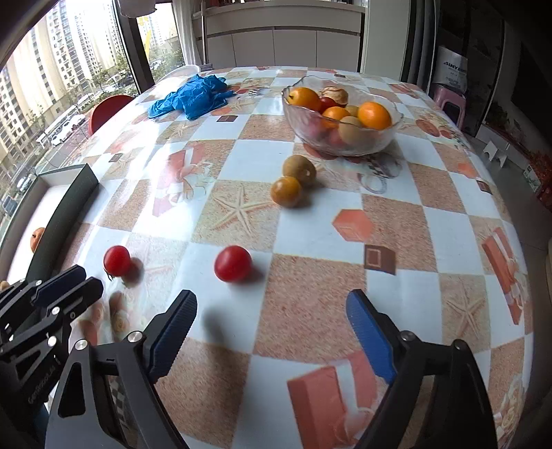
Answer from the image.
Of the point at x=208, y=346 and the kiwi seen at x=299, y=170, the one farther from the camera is the kiwi seen at x=299, y=170.
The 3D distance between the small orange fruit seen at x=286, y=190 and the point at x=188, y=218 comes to 8.1 cm.
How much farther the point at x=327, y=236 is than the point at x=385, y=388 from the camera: 5.7 cm.
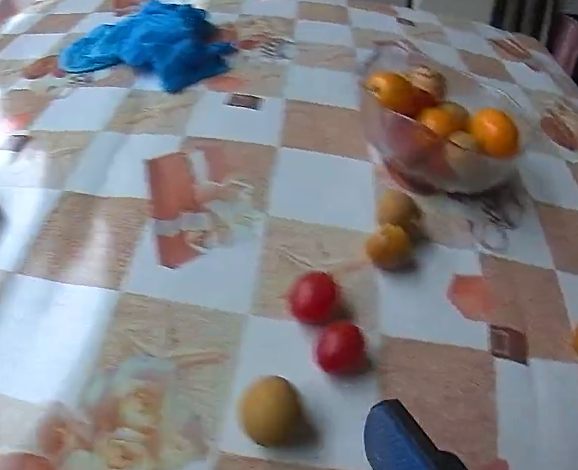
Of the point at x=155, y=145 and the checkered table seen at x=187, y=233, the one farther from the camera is the point at x=155, y=145.
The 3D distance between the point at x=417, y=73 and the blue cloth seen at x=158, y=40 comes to 21.3 cm.
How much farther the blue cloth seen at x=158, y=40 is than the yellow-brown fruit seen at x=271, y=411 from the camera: 19.4 cm.
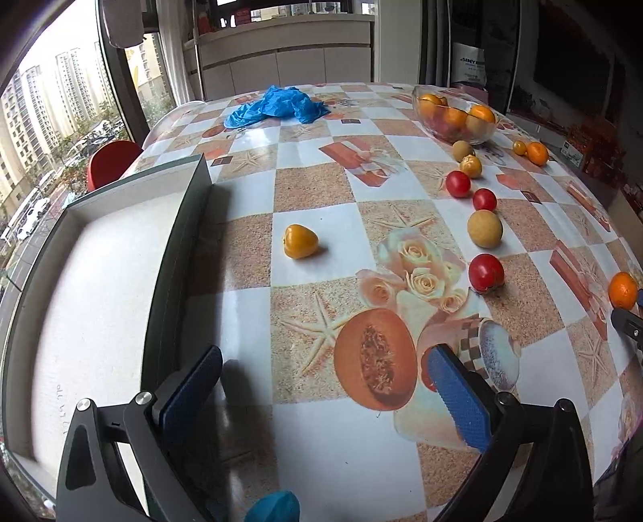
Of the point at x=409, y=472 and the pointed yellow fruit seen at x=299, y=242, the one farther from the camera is the pointed yellow fruit seen at x=299, y=242.
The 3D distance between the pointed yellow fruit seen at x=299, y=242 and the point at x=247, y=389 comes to 8.6 cm.
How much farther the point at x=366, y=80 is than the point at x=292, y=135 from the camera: 94.4 cm.
